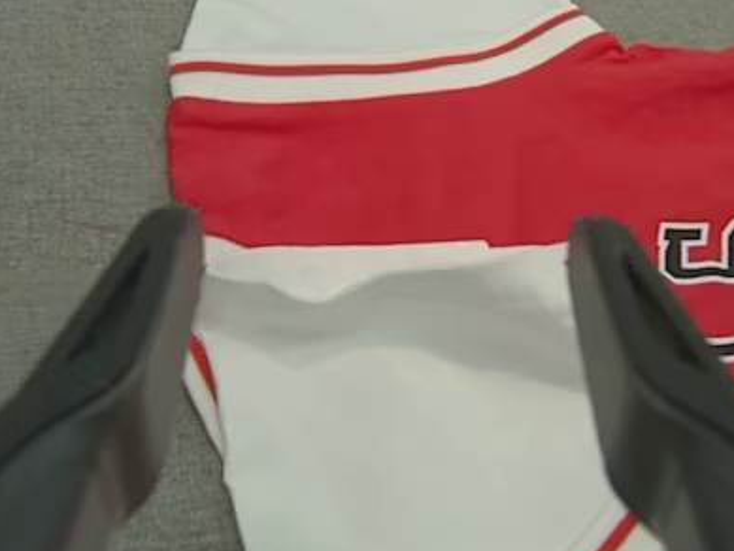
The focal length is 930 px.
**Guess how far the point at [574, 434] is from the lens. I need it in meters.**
0.224 m

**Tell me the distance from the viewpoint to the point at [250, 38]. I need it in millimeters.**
281 mm

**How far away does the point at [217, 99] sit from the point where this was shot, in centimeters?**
25.8 cm

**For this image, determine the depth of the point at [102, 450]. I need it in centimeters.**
7.9 cm

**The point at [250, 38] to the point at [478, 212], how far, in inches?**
3.5 in

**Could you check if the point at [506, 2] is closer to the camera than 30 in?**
yes

